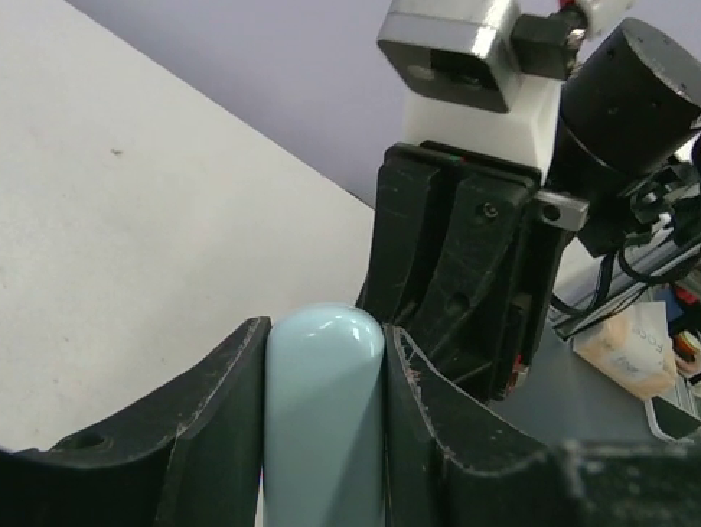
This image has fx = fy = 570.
From the camera's point of view, is pixel <168, 168> more than 60 inches away? Reply YES or NO. -> NO
Can you tell me which is farther away, pixel <364, 67> or pixel <377, 504>? -> pixel <364, 67>
Identify the one closer to the camera: pixel <144, 149> or pixel <534, 227>. -> pixel <534, 227>
